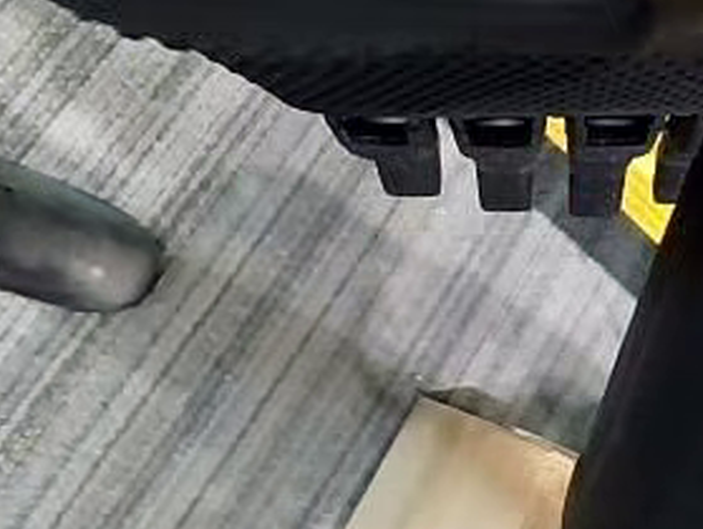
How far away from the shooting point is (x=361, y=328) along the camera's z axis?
1.796ft

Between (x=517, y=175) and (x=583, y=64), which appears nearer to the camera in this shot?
(x=583, y=64)

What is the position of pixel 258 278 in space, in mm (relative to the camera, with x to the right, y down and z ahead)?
(-57, 9, 532)

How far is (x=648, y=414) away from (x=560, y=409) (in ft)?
1.866

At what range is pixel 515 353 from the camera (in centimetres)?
58.4

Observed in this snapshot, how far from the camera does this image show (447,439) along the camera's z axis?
514mm

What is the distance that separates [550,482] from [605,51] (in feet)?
1.299

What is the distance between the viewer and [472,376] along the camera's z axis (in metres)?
0.572

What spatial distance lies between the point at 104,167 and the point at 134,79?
0.056m

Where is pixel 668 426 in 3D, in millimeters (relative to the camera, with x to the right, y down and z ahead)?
(26, 14, 59)

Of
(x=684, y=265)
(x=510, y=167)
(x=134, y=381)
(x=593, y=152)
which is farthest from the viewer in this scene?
(x=134, y=381)

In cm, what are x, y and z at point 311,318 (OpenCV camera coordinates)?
(-2.4, 3.7, 53.9)

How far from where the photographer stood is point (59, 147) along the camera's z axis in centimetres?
50.6

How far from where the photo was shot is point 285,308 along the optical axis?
535mm

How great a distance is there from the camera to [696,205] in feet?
0.182

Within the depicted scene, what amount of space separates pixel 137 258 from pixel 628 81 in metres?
0.445

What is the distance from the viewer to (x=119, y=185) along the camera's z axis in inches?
20.25

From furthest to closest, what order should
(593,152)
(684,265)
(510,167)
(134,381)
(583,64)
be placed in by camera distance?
(134,381), (510,167), (593,152), (583,64), (684,265)

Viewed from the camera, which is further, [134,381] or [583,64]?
[134,381]

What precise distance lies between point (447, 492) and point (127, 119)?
0.301 metres

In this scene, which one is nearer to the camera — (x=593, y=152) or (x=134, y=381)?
(x=593, y=152)

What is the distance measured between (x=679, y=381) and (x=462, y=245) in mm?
514

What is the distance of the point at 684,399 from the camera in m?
0.057
